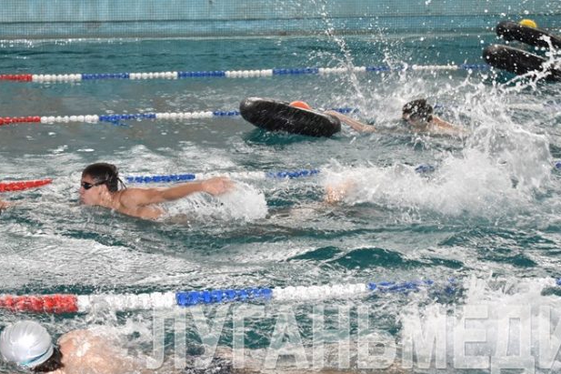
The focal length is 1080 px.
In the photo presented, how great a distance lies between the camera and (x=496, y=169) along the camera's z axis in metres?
5.34

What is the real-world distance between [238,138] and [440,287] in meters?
2.64

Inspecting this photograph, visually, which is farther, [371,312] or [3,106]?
[3,106]

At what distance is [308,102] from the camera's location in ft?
24.9

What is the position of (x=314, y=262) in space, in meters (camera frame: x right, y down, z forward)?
(0.13, 0.30, 4.36)

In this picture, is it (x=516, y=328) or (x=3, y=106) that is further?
(x=3, y=106)

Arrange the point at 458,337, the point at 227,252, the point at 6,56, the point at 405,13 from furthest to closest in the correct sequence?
the point at 405,13 → the point at 6,56 → the point at 227,252 → the point at 458,337

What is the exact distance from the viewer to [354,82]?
312 inches

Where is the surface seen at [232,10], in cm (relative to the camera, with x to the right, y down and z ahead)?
(-48, -175, 1068)

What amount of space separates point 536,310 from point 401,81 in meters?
4.86

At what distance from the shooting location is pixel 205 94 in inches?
308

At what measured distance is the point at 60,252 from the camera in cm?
445

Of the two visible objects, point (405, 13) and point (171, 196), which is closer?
point (171, 196)

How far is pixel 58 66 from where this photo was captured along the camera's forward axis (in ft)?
29.2

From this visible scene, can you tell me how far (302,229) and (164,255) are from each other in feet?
2.09

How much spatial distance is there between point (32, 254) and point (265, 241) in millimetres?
982

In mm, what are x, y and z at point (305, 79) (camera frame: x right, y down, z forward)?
(199, -842, 8490)

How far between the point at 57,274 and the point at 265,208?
3.52 feet

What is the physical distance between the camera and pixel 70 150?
20.1 feet

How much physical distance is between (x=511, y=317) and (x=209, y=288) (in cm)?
109

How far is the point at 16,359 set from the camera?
312 centimetres

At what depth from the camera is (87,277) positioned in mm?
4180

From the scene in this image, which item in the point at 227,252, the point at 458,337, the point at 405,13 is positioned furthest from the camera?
the point at 405,13
